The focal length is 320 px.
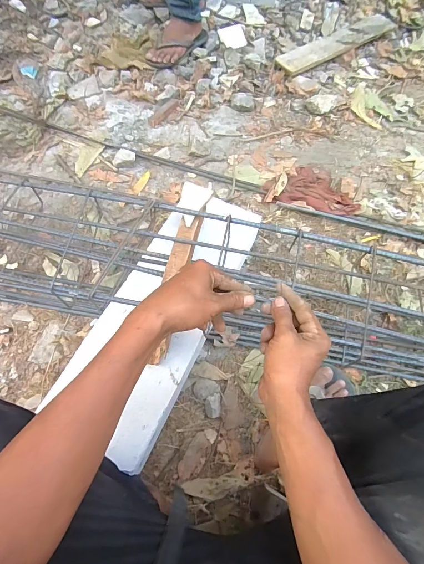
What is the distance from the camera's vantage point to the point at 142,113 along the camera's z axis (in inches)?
43.06

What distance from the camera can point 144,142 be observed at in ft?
3.395

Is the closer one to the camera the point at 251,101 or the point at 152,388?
the point at 152,388

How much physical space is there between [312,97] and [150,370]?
108.3 centimetres

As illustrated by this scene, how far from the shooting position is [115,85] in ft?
3.740

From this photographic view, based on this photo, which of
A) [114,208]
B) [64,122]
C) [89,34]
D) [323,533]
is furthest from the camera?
[89,34]

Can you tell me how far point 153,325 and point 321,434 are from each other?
20.6 centimetres

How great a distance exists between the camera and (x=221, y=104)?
1.113 meters

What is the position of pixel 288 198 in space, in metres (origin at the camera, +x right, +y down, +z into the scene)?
(0.219, -0.240, 0.904)

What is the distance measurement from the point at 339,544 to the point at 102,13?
1.735 m

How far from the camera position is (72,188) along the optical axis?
0.948m

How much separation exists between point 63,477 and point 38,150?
1055 millimetres

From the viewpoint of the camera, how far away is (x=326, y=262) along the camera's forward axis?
0.845 metres

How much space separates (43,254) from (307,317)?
2.350 feet

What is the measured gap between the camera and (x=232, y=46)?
123.2cm

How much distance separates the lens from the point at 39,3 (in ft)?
4.261

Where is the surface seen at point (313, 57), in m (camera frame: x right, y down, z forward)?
(0.389, -0.858, 1.205)

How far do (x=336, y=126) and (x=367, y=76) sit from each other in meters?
0.319

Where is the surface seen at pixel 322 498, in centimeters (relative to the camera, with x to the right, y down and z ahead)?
(10.3, 20.2, 29.4)

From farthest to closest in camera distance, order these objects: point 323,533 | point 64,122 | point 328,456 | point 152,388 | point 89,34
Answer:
point 89,34 → point 64,122 → point 152,388 → point 328,456 → point 323,533

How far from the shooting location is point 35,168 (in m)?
0.994

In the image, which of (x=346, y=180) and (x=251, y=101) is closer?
(x=346, y=180)

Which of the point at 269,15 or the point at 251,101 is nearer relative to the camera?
the point at 251,101
